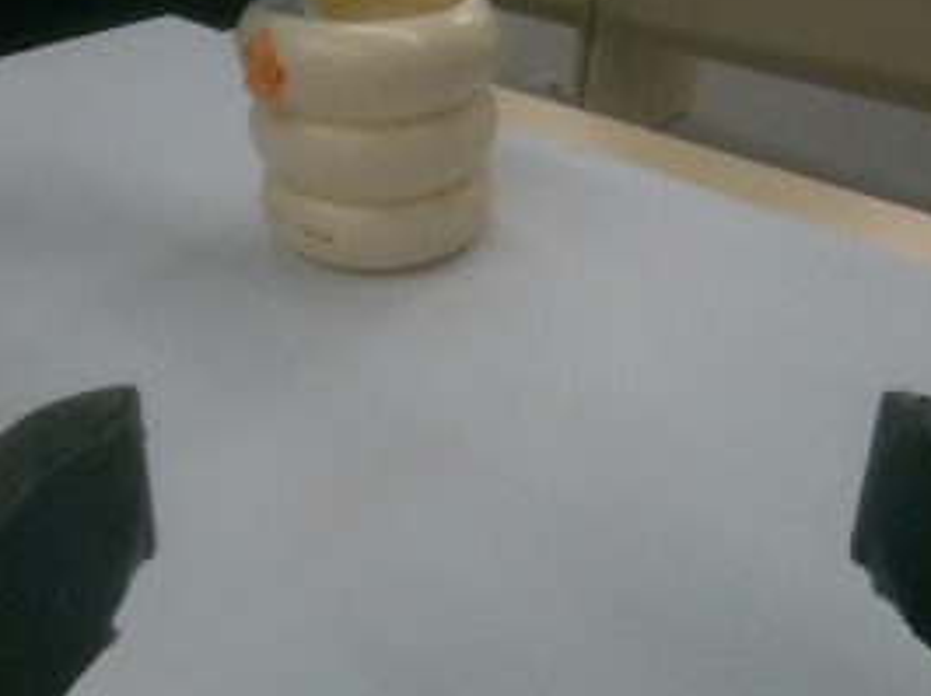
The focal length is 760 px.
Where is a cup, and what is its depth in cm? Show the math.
Pixel: (369, 113)
Opposite edges: (250, 122), (495, 122)
Apparent size = 495 - 250 = 245 px
Real size ≈ 9.7 cm
Distance = focal length * real size / apparent size = 760 * 9.7 / 245 = 30.1 cm
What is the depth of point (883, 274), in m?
0.323
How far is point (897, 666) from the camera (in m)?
0.186
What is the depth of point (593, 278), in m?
0.318
